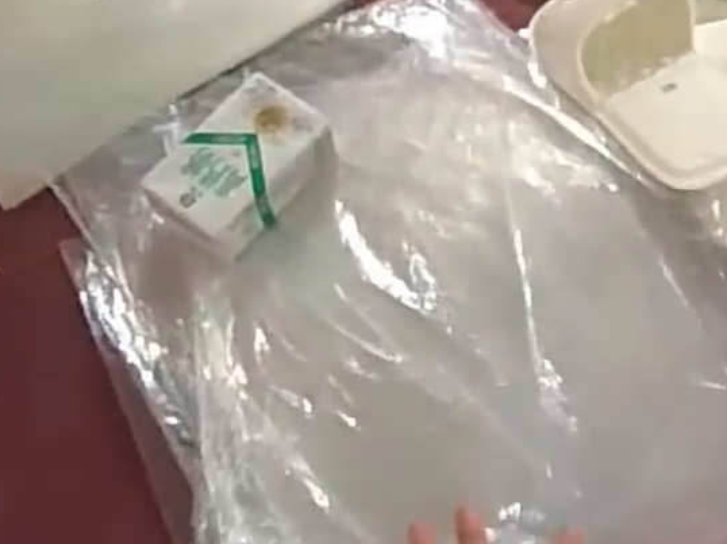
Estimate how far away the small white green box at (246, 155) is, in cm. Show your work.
Edges: (296, 95), (182, 226)
True size ≈ 11.2 cm
Size in pixels = sqrt((296 - 182)^2 + (226 - 95)^2) = 174 px
Focal length ≈ 980 px
Depth = focal length * true size / size in pixels = 980 * 11.2 / 174 = 63.1 cm
